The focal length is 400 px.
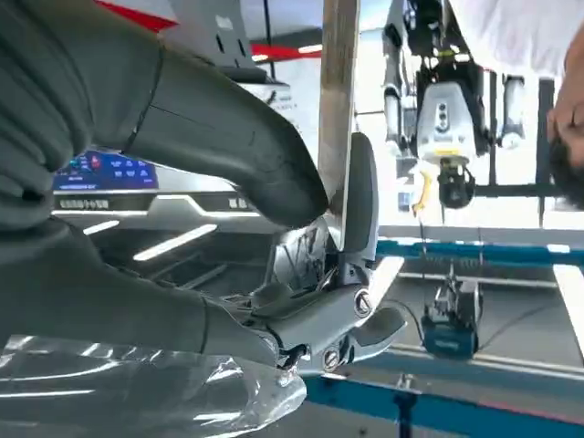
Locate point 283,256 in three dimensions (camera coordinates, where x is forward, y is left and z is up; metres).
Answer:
(2.901, 0.057, -0.277)

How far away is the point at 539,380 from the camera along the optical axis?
1.81 metres

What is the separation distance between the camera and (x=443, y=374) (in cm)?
205.5

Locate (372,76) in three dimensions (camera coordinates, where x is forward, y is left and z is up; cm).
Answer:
(552.4, -115.1, 202.7)

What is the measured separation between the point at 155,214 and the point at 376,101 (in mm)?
3788

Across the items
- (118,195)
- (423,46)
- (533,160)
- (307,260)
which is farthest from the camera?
(118,195)

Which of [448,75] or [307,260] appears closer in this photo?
[448,75]

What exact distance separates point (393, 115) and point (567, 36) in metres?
1.33

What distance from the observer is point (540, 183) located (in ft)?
15.42

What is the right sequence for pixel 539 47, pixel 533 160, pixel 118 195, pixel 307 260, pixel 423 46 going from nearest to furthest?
pixel 539 47
pixel 423 46
pixel 307 260
pixel 533 160
pixel 118 195

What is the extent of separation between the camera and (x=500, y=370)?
188.9 cm

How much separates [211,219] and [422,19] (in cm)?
460.8

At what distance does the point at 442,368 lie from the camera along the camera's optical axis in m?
2.05

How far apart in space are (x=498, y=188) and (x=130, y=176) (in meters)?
5.46

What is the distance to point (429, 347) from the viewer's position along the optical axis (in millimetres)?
2042

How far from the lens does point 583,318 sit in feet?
7.74

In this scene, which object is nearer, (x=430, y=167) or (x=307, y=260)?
(x=430, y=167)

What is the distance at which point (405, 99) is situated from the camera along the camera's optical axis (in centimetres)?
201.6

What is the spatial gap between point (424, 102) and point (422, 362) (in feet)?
4.51

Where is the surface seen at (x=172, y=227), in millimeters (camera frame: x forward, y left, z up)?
(6261, 1833, -135)

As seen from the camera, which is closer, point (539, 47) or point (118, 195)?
point (539, 47)

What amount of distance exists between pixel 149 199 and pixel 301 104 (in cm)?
290.4

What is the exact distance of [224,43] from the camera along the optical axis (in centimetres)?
112.2
